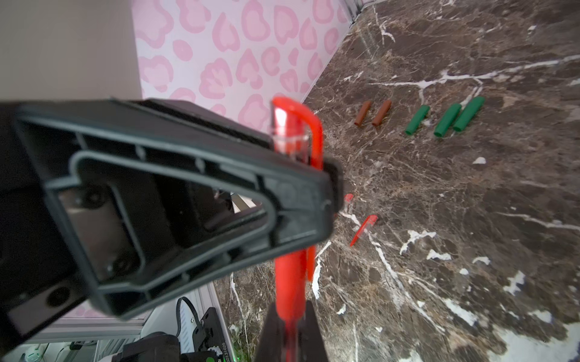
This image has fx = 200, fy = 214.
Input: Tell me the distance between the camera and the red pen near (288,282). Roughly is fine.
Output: 71mm
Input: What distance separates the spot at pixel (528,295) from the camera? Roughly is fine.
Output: 170mm
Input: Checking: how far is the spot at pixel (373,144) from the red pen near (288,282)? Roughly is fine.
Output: 303mm
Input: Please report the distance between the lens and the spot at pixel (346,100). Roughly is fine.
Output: 408mm
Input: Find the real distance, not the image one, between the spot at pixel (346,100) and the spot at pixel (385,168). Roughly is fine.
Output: 177mm
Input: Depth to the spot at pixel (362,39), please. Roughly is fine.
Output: 455mm
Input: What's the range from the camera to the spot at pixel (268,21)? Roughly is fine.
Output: 478mm
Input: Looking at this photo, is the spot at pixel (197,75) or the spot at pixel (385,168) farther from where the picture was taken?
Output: the spot at pixel (197,75)
